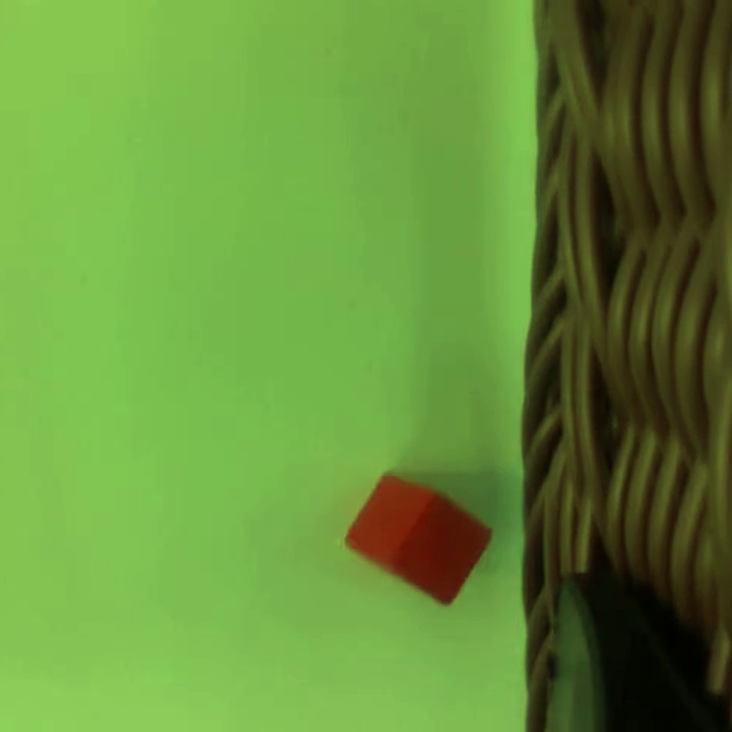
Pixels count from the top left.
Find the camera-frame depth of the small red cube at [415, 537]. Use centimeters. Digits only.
30.3
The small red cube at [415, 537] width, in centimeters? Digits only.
4.2
